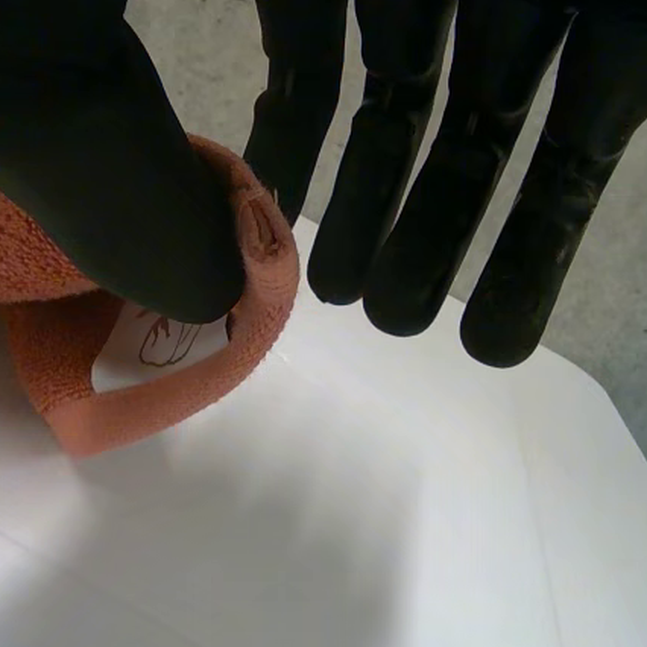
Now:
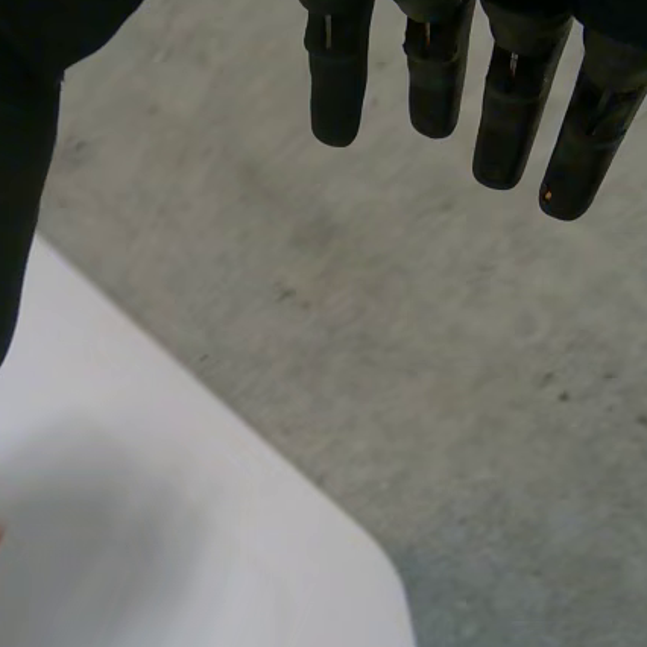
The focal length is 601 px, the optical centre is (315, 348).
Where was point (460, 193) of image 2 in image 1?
hidden
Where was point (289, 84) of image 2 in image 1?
hidden
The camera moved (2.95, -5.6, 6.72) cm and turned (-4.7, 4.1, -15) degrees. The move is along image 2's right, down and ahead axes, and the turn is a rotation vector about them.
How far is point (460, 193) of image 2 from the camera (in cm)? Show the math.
Match in image 1: hidden, so can't triangulate
Depth ~ 54.1 cm
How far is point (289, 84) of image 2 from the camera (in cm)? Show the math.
Match in image 1: hidden, so can't triangulate
Depth ~ 54.2 cm
